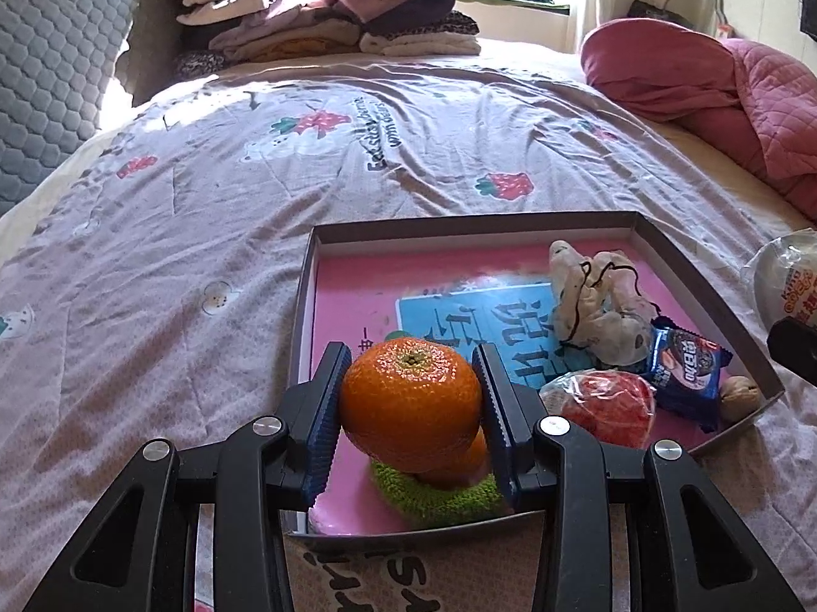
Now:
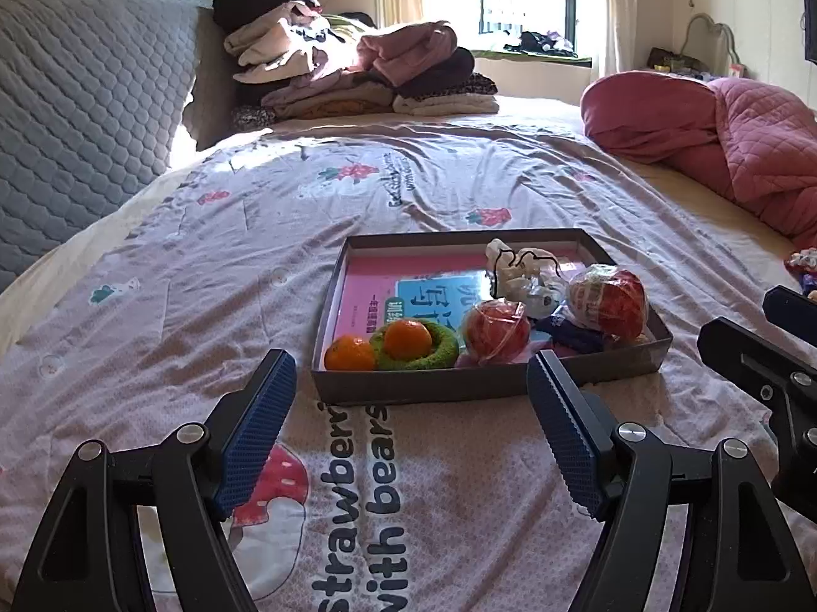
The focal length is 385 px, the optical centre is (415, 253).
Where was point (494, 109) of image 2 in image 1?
[476, 50]
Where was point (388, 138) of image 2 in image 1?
[358, 79]
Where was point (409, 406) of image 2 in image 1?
[458, 550]
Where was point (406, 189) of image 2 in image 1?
[389, 144]
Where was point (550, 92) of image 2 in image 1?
[529, 37]
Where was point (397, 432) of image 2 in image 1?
[447, 601]
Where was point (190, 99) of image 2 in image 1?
[125, 47]
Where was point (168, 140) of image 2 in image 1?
[97, 97]
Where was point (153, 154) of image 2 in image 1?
[78, 116]
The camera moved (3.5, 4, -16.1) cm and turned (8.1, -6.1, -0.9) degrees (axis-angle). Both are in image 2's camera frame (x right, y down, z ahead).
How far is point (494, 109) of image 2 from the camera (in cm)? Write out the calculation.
Same point in image 1: (476, 50)
Lens distortion: too large to triangulate
Depth by eye ~ 131.4 cm
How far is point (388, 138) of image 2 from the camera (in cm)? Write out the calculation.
Same point in image 1: (358, 79)
Lens distortion: too large to triangulate
Depth by eye ~ 92.1 cm
